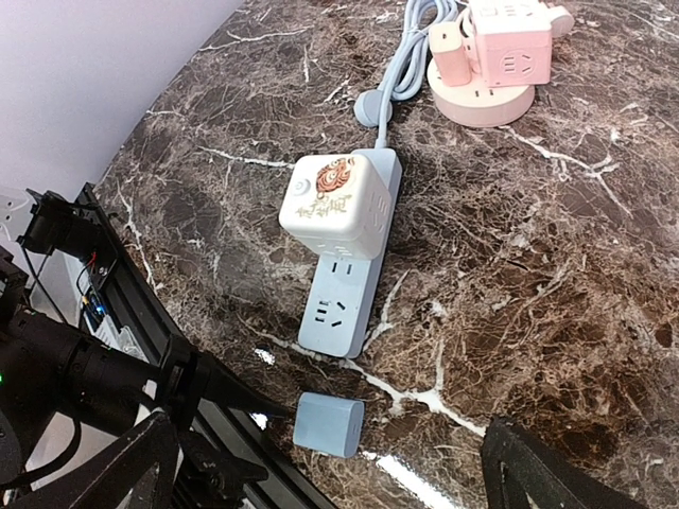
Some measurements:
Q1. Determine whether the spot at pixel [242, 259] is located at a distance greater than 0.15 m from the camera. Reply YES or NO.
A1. YES

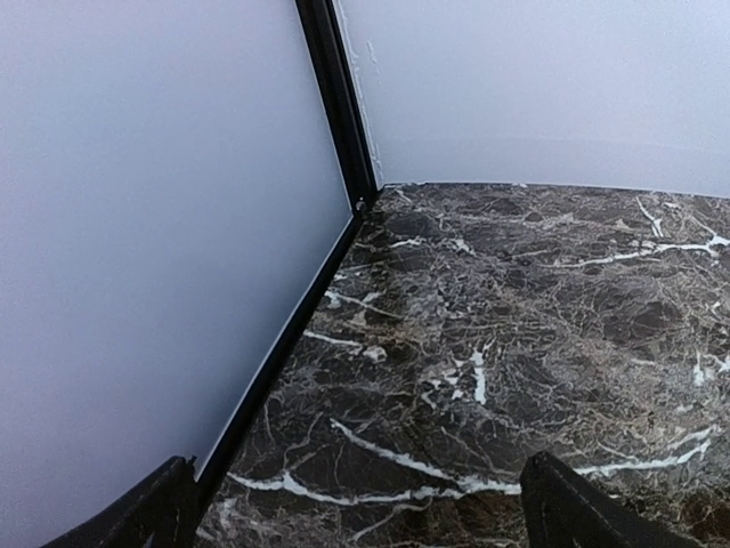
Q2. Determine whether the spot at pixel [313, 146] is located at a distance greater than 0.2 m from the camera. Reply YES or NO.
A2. YES

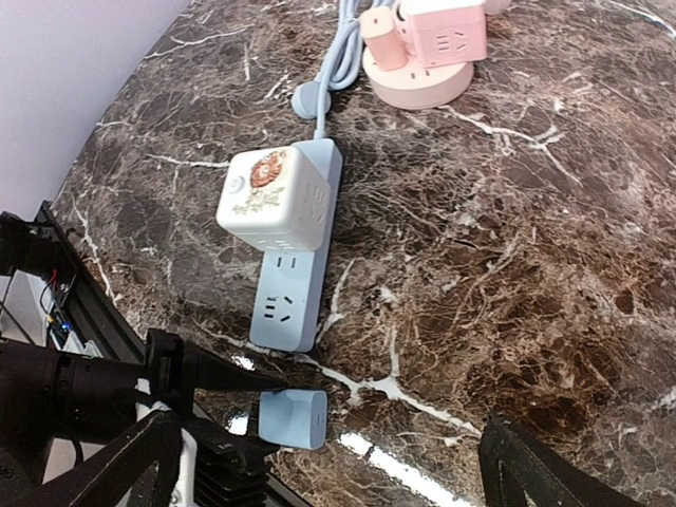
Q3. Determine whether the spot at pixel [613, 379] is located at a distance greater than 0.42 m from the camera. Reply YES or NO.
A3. NO

